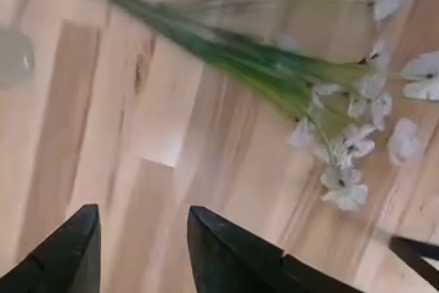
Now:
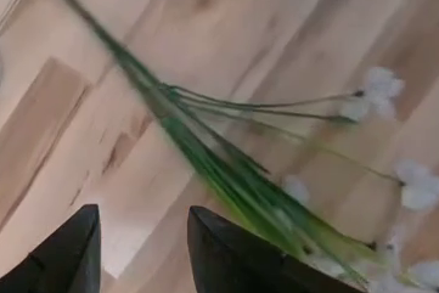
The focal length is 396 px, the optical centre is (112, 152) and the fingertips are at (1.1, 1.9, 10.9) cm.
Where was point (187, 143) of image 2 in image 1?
[190, 43]
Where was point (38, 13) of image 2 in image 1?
out of view
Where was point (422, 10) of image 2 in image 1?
out of view
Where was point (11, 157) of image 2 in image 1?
[63, 109]
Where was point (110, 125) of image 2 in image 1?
[127, 54]
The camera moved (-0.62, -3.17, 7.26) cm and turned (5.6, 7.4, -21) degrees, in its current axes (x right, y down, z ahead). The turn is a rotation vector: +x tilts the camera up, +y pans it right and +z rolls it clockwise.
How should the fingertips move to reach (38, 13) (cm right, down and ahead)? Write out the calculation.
Same point in image 1: out of view, so can't triangulate
Depth by eye: about 28.7 cm
Right of the camera = (x - centre x) * depth / focal length = (38 - 112) * 28.7 / 396 = -5.4 cm
Down from the camera = (y - centre y) * depth / focal length = (13 - 152) * 28.7 / 396 = -10.1 cm
From the fingertips = (right, down, depth) - fingertips = (-5.4, -10.1, 28.7) - (1.1, 1.9, 10.9) = (-6.5, -12.0, 17.8) cm
Between the fingers? no
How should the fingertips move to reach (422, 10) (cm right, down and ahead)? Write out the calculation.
Same point in image 1: out of view, so can't triangulate
Depth by eye: about 24.7 cm
Right of the camera: about 19.6 cm
Down from the camera: about -9.0 cm
From the fingertips = (right, down, depth) - fingertips = (19.6, -9.0, 24.7) - (1.1, 1.9, 10.9) = (18.5, -10.9, 13.8) cm
Between the fingers? no
